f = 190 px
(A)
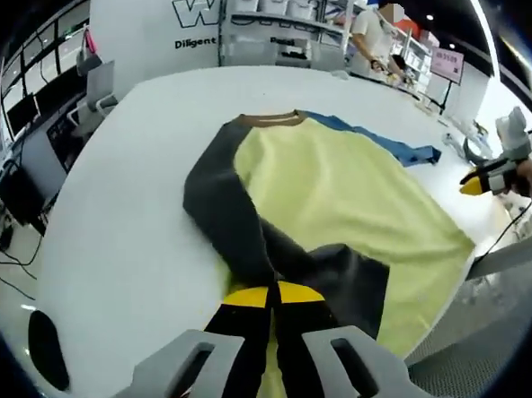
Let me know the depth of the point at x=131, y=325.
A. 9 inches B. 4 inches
B
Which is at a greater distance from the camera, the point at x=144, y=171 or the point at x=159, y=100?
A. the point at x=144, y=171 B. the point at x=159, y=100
B
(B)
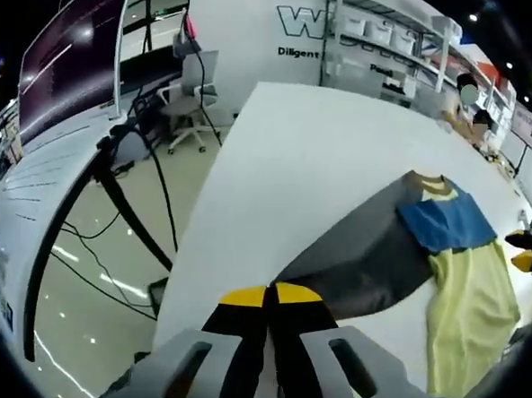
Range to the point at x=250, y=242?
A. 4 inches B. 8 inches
B
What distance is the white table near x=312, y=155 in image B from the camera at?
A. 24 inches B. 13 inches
B
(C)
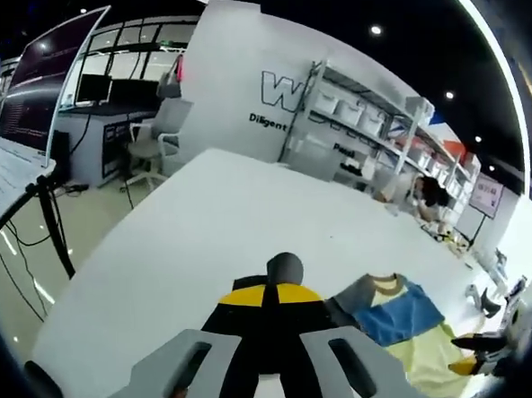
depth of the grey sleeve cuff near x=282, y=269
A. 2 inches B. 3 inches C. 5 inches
C
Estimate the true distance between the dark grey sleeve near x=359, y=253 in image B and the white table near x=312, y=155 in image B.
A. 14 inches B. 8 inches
B
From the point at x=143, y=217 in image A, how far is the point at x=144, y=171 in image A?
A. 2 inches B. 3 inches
B
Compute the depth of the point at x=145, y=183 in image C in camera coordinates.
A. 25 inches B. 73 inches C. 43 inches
B
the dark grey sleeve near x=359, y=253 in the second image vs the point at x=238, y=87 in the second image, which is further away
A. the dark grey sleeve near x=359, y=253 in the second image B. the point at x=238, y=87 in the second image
B
